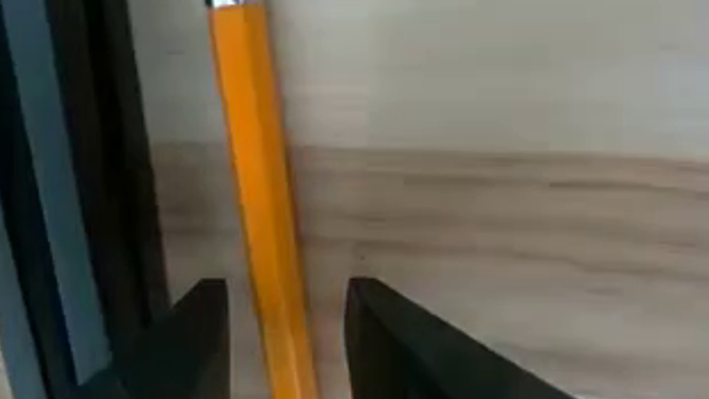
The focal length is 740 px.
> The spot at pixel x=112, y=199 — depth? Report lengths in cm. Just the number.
10.4
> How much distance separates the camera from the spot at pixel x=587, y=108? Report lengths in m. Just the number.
0.098
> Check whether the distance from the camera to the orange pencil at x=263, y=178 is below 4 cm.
Nope
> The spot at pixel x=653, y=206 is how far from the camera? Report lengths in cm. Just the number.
10.1
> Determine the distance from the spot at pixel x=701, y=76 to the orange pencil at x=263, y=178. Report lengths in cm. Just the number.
5.4
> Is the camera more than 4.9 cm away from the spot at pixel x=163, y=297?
Yep
